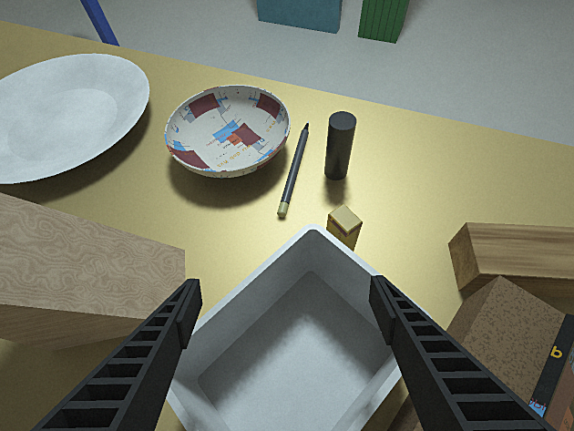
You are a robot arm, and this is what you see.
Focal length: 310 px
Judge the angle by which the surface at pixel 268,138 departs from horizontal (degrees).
29

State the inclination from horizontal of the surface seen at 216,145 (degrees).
0

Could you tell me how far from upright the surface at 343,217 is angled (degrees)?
90

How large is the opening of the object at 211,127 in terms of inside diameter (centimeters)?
13

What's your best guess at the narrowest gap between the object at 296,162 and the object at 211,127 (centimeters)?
2

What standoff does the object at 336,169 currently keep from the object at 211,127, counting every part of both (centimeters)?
4

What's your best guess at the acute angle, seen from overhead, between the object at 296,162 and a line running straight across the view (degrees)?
77

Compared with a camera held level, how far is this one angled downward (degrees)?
58

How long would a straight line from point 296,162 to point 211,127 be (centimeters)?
12

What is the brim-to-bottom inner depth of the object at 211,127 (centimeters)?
3

